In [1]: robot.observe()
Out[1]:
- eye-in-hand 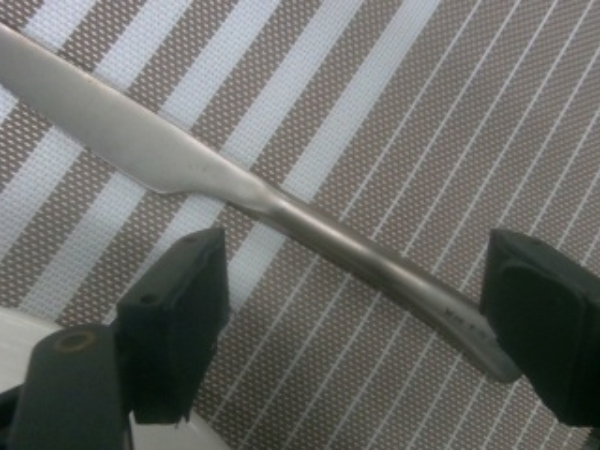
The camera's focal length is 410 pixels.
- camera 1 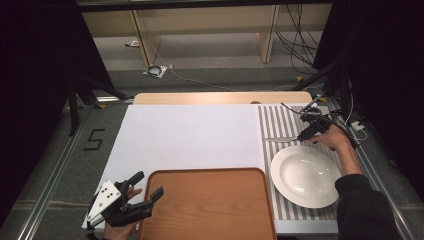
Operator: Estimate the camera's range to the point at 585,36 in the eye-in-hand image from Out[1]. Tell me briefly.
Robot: The camera is 16.3 centimeters from the point at 585,36 in the eye-in-hand image from Out[1].
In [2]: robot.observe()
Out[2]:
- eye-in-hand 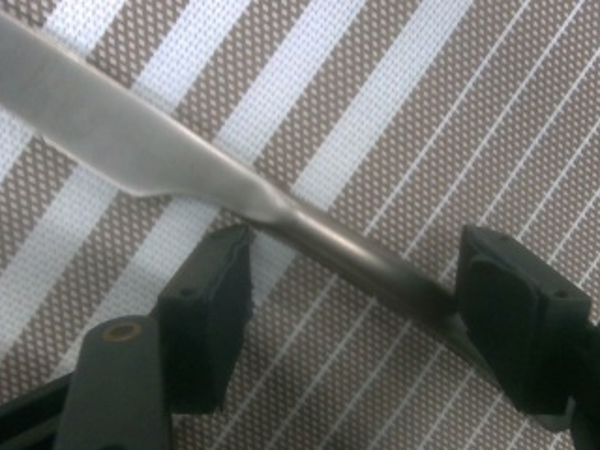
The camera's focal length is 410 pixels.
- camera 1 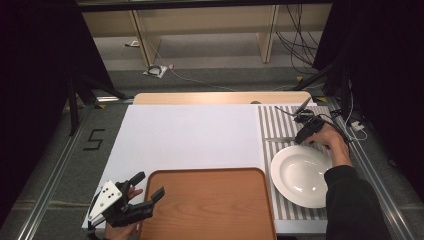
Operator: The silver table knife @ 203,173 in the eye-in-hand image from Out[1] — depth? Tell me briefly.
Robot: The silver table knife @ 203,173 in the eye-in-hand image from Out[1] sits about 13.9 centimeters away.
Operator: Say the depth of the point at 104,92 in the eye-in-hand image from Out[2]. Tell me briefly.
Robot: 10.3 centimeters from the camera.
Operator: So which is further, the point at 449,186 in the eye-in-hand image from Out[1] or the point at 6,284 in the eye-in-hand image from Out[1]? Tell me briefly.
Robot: The more distant is the point at 449,186 in the eye-in-hand image from Out[1].
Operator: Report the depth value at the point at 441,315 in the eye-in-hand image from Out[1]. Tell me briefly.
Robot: Its depth is about 14.6 centimeters.
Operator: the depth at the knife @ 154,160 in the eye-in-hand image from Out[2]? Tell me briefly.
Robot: 10.6 centimeters from the camera.
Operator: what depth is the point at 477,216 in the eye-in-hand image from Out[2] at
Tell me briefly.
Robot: About 11.8 centimeters from the camera.
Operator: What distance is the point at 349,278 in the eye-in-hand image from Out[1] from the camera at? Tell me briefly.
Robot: It's roughly 14.6 centimeters from the lens.
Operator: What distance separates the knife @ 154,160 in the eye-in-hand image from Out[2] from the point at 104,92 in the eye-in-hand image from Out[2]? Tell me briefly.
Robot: It comes to 2.0 centimeters.
